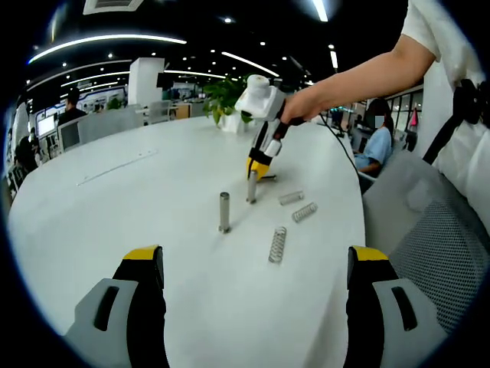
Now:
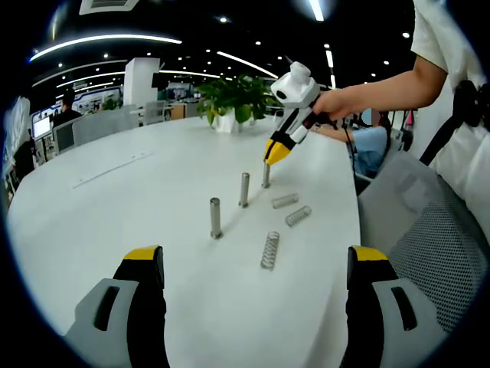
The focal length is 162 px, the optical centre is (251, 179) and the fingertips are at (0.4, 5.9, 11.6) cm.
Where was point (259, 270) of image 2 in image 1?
[267, 264]
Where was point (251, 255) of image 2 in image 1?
[259, 250]
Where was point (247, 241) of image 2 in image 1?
[254, 236]
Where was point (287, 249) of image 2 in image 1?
[294, 245]
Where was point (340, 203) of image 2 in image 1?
[345, 201]
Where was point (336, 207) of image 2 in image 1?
[341, 204]
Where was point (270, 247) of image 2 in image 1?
[278, 241]
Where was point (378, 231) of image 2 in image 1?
[382, 229]
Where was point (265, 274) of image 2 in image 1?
[273, 269]
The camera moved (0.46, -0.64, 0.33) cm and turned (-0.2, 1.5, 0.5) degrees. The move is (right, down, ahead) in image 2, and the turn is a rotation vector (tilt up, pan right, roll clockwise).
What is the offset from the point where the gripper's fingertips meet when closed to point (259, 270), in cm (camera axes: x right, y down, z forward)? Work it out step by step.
Match in image 1: (267, 264)
Lens distortion: too large to triangulate
Estimated depth: about 16.4 cm
Right of the camera: about 1.0 cm
Down from the camera: about 10.3 cm
Offset = (right, down, depth) - fingertips = (1.0, 10.3, 16.4) - (0.4, 5.9, 11.6) = (0.6, 4.4, 4.8) cm
Would closing now pinch that exact spot? no
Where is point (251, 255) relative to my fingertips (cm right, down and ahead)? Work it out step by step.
Match in image 1: (259, 250)
Lens distortion: small
With the camera's turn undone = (259, 250) rotated by (0.2, -1.5, -0.5) degrees = (255, 249)
Disparity in y = 249 - 255 = -6 px, too small to triangulate
Estimated depth: about 18.3 cm
Right of the camera: about 0.0 cm
Down from the camera: about 9.3 cm
Offset = (right, down, depth) - fingertips = (0.0, 9.3, 18.3) - (0.4, 5.9, 11.6) = (-0.4, 3.4, 6.7) cm
Would closing now pinch that exact spot? no
